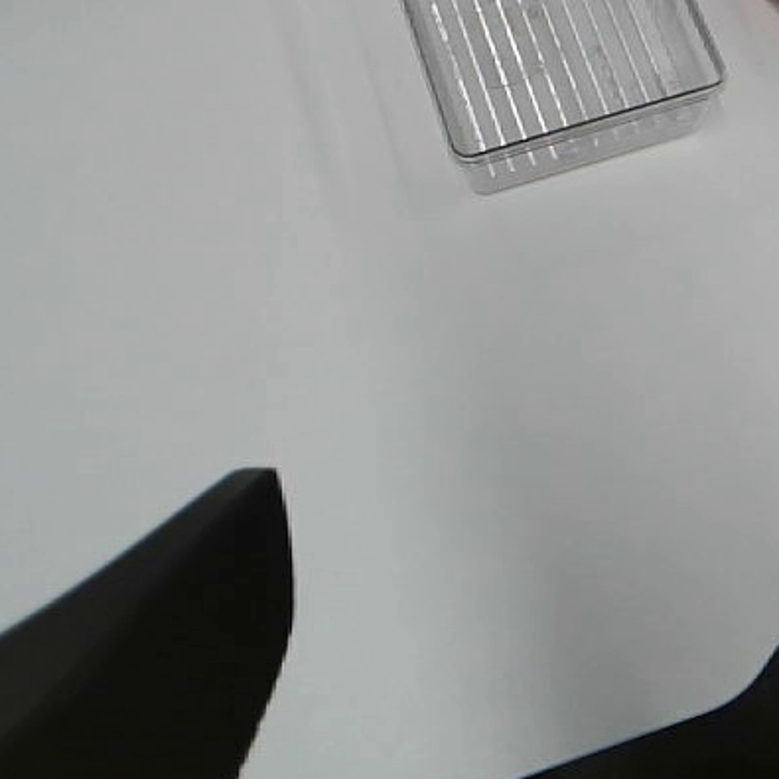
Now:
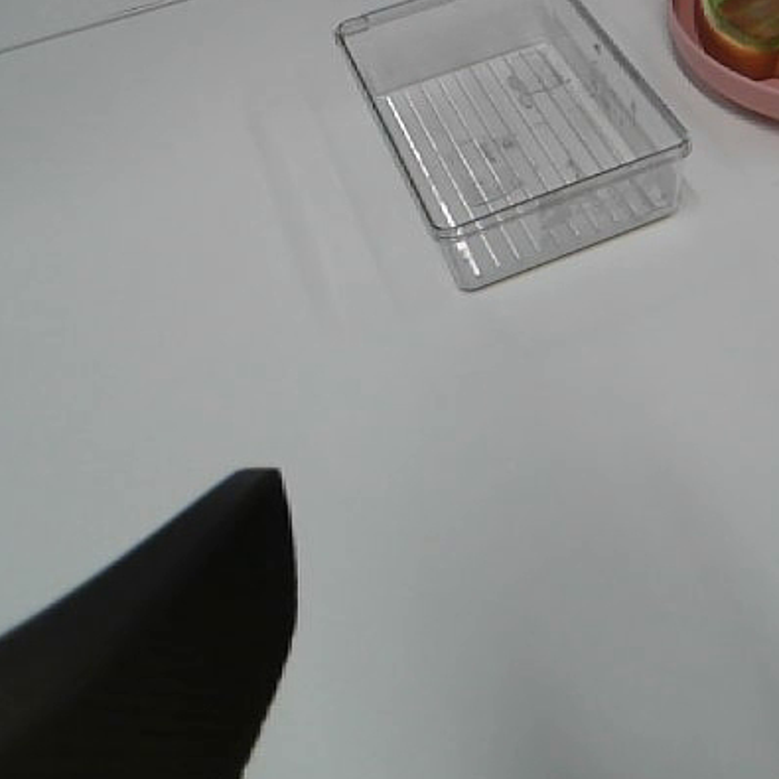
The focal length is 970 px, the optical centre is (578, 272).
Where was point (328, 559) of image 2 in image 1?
[340, 466]
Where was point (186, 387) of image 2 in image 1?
[200, 266]
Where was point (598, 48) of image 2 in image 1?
out of view
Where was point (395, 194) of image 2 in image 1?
[411, 60]
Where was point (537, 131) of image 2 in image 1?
out of view
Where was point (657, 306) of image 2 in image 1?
[667, 239]
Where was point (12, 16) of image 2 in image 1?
out of view
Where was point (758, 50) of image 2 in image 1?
out of view
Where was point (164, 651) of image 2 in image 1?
on the gripper
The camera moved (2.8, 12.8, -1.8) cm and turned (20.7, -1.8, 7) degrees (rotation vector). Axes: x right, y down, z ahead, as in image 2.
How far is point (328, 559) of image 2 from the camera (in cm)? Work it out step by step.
In image 1: (340, 466)
Lens distortion: small
Corrected for the turn = (340, 466) rotated by (-20.7, 1.8, -7) degrees = (390, 907)
Disparity in y = 907 − 559 = 348 px
Pixels from centre = 907 − 272 = 635 px
Depth = (focal length × move down − pixels from centre × move ahead) / disparity = (970 × 12.8 − 635 × (-1.8)) / 348 = (12416 − (-1143)) / 348 = 13559 / 348 = 39.0 cm
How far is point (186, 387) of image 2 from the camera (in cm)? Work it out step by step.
In image 1: (200, 266)
Lens distortion: small
Corrected for the turn = (200, 266) rotated by (-20.7, 1.8, -7) degrees = (233, 678)
Disparity in y = 678 − 387 = 291 px
Pixels from centre = 678 − 272 = 406 px
Depth = (focal length × move down − pixels from centre × move ahead) / disparity = (970 × 12.8 − 406 × (-1.8)) / 291 = (12416 − (-730.8)) / 291 = 13146.8 / 291 = 45.2 cm
